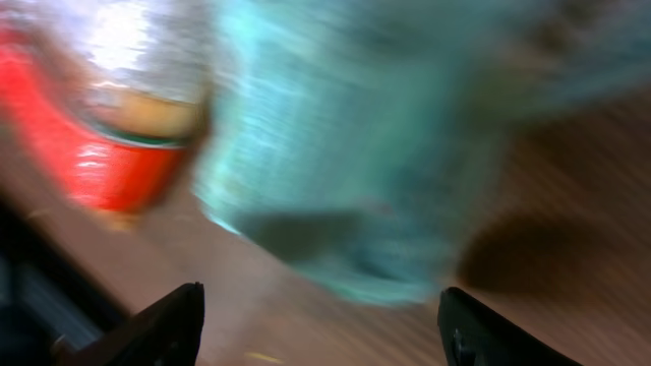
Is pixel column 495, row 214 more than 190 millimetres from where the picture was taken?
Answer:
Nope.
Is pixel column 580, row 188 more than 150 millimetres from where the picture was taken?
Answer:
Nope.
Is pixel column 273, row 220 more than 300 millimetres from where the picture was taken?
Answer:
Nope.
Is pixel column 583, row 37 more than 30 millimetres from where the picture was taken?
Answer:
Yep.
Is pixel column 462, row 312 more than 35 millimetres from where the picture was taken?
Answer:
Yep.
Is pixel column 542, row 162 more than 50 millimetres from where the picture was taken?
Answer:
Yep.
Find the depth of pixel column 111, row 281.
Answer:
215 millimetres.
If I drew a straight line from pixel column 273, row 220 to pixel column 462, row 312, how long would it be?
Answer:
69 millimetres.
